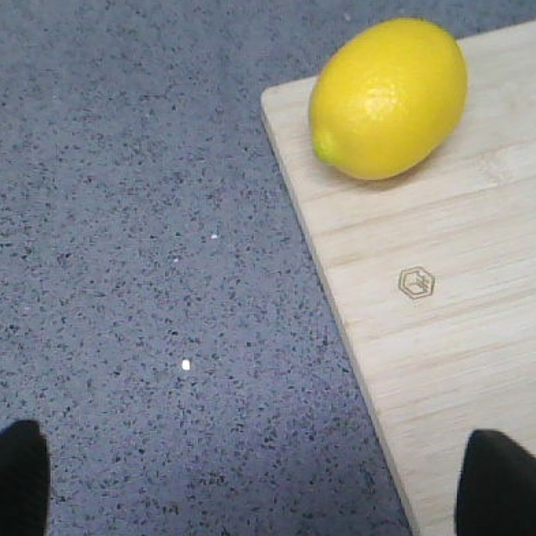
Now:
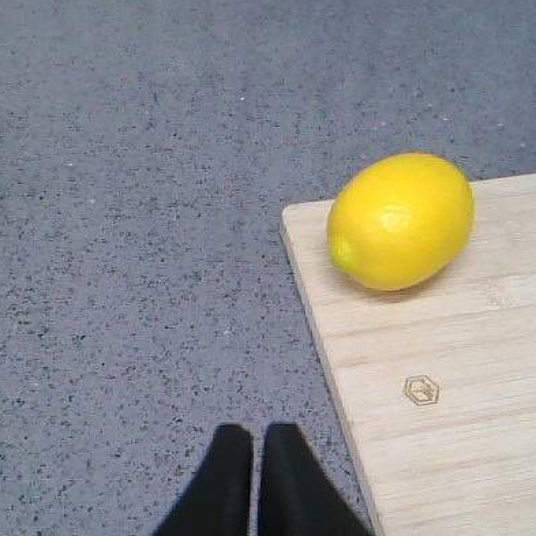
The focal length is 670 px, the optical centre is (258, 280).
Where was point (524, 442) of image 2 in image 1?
[521, 327]
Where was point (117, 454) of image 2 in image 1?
[117, 372]
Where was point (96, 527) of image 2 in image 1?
[103, 444]
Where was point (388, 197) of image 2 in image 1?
[370, 79]
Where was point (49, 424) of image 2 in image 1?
[46, 348]
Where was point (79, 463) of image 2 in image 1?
[80, 383]
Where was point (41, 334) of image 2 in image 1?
[25, 256]
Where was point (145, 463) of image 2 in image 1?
[145, 378]
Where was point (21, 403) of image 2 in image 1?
[14, 329]
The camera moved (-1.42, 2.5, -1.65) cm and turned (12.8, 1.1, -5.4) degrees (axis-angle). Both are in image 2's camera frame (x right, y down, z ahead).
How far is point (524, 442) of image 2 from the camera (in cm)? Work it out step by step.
Same point in image 1: (521, 327)
Lens distortion: small
Corrected for the turn = (521, 327) rotated by (-12.8, -1.1, 5.4) degrees = (505, 507)
Shift in y = 507 - 442 = 65 px
Pixels from centre = 507 - 280 = 227 px
Depth = (focal length · move down - pixels from centre · move ahead) / shift = (670 · 2.5 - 227 · (-1.65)) / 65 = (1675 - (-374.55)) / 65 = 2049.55 / 65 = 31.5 cm
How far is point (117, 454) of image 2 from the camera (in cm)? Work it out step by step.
Same point in image 1: (117, 372)
Lens distortion: small
Corrected for the turn = (117, 372) rotated by (-12.8, -1.1, 5.4) degrees = (79, 517)
Shift in y = 517 - 454 = 63 px
Pixels from centre = 517 - 280 = 237 px
Depth = (focal length · move down - pixels from centre · move ahead) / shift = (670 · 2.5 - 237 · (-1.65)) / 63 = (1675 - (-391.05)) / 63 = 2066.05 / 63 = 32.8 cm
